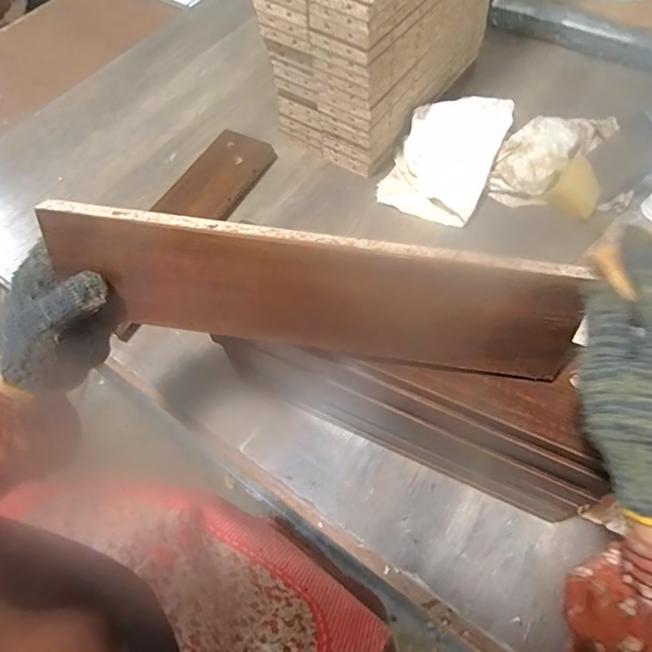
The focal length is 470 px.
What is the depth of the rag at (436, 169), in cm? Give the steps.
Edge pixels: (477, 96), (424, 219)
Real size ≈ 19.5 cm
Size in the image = √((477 − 424)² + (219 − 96)²) = 134 px
Distance = focal length × real size ÷ size in the image = 470 × 19.5 ÷ 134 = 68.4 cm
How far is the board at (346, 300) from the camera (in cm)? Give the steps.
Edge pixels: (52, 258), (578, 325)
Real size ≈ 36.3 cm
Size in the image = √((578 − 52)² + (325 − 258)²) = 530 px
Distance = focal length × real size ÷ size in the image = 470 × 36.3 ÷ 530 = 32.2 cm
